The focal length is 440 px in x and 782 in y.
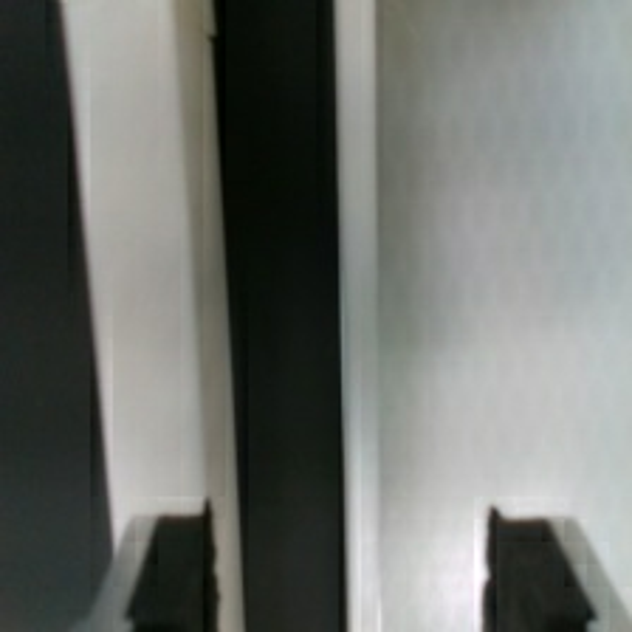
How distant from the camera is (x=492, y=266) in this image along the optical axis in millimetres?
109

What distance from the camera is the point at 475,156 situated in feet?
0.349

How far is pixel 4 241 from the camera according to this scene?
11.2cm

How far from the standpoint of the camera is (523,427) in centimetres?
11.4

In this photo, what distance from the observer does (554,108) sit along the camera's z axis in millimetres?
105

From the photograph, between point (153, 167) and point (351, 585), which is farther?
point (351, 585)

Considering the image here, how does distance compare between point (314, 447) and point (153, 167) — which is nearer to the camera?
point (153, 167)

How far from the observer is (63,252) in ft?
0.367

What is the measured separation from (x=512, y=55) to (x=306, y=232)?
0.053m

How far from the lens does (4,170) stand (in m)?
0.110

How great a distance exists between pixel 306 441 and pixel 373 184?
4.1 cm

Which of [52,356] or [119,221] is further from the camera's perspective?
[52,356]

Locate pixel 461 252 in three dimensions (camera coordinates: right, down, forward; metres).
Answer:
(0.034, -0.008, 0.109)

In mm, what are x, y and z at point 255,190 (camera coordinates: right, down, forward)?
(-16, -17, 110)

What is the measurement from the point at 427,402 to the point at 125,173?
0.247 feet

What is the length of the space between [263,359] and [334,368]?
18mm

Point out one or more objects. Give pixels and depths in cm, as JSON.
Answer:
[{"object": "dark strip", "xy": [277, 283], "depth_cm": 11.2}]

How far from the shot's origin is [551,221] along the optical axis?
0.355ft
